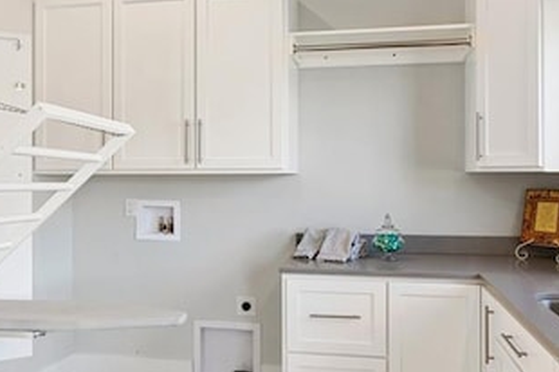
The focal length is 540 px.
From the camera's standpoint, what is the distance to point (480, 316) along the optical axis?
2.50m

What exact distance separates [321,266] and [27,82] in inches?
68.9

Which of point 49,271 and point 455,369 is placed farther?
point 49,271

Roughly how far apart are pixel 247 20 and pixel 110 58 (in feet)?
2.71

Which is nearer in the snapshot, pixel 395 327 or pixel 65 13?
pixel 395 327

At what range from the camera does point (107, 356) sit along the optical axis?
3531 mm

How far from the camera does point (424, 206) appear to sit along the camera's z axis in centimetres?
315

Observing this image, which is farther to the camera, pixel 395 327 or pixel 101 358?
pixel 101 358

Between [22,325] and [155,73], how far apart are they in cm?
163

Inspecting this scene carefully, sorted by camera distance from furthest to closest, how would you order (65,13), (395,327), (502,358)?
(65,13) > (395,327) > (502,358)

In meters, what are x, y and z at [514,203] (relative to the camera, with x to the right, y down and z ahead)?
(1.31, 0.09, 3.06)

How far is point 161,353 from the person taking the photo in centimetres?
346

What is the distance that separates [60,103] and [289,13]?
142 centimetres

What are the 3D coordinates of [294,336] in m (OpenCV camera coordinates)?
(0.07, 0.75, 2.70)

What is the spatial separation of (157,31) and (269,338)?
193 centimetres

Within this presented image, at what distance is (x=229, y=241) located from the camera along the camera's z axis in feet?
11.0

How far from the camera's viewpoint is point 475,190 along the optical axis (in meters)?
3.09

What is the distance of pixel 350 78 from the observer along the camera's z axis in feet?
10.5

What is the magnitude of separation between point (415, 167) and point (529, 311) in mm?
1396

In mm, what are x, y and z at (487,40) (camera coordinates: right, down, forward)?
(1006, -705, 2646)

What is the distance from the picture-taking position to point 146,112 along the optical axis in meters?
3.05

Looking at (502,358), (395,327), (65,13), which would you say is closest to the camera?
(502,358)

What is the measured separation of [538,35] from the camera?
7.91 feet
